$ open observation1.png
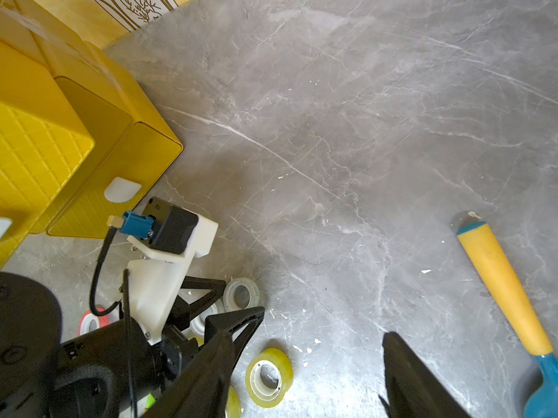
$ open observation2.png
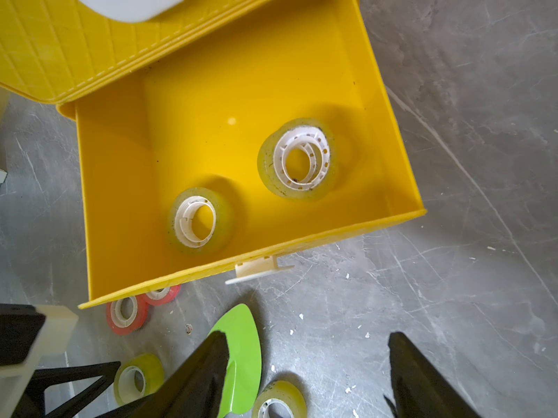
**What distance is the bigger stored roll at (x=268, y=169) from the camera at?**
~16.4 centimeters

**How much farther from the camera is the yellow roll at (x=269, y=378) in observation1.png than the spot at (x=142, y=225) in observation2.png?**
7.2 centimeters

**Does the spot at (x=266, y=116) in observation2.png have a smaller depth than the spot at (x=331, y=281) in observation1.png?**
yep

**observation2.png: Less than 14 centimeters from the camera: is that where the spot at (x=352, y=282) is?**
nope

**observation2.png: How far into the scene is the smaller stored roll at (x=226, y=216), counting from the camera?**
~18.0 centimeters

